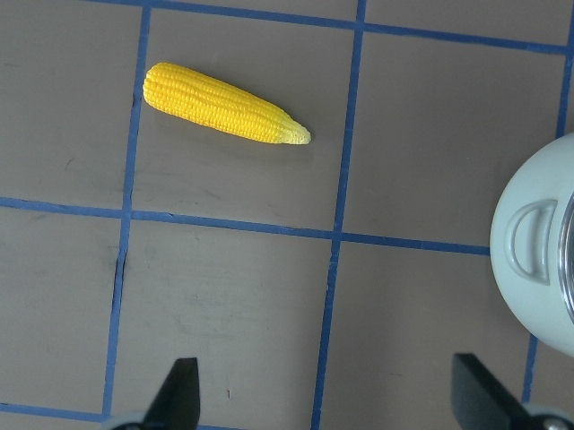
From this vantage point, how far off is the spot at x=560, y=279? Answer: Its depth is about 34.4 centimeters.
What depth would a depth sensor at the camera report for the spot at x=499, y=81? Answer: About 47.3 centimeters.
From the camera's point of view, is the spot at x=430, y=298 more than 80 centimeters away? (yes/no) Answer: No.
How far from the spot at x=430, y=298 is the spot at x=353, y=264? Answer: My estimate is 9.6 centimeters.
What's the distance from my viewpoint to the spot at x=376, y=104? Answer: Roughly 47.3 centimeters from the viewpoint.
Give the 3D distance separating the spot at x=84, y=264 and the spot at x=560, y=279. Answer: It comes to 47.7 centimeters.
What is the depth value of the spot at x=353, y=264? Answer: It's 47.6 centimeters away.
